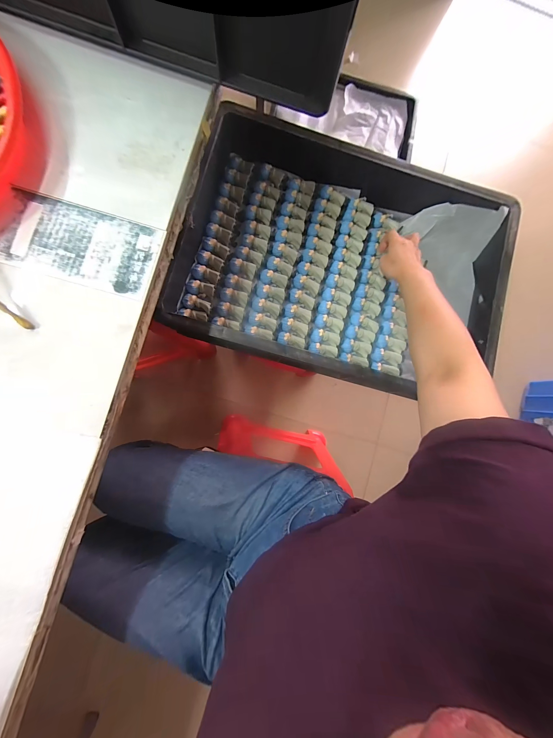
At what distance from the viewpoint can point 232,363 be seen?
1052 millimetres

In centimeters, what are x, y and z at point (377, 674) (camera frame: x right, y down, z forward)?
(6.0, 18.1, 15.3)

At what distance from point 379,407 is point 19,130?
3.826 ft

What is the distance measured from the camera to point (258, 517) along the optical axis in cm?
40.8

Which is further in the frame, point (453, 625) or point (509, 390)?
point (509, 390)

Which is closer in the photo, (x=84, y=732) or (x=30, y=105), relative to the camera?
(x=30, y=105)

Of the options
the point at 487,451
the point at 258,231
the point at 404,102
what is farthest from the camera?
the point at 404,102

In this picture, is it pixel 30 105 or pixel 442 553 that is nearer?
pixel 442 553

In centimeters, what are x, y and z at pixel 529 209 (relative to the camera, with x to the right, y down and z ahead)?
(191.6, -121.2, 195.7)

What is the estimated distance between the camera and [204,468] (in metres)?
0.420

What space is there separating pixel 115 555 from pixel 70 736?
115.4 cm

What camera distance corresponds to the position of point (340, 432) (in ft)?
3.866

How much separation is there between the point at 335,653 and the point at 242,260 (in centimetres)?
52.7

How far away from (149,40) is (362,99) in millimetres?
1253

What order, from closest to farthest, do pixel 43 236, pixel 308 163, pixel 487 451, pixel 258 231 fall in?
1. pixel 487 451
2. pixel 43 236
3. pixel 258 231
4. pixel 308 163

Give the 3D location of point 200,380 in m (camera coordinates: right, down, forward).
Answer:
(-0.306, 0.048, 1.044)

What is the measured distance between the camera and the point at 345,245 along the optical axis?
53.8cm

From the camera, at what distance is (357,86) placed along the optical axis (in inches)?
43.48

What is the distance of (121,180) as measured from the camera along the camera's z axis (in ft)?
0.899

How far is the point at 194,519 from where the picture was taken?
396mm

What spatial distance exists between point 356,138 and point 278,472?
137.1 centimetres

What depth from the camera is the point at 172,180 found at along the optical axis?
280mm

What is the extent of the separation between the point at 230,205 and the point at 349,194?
0.833 ft
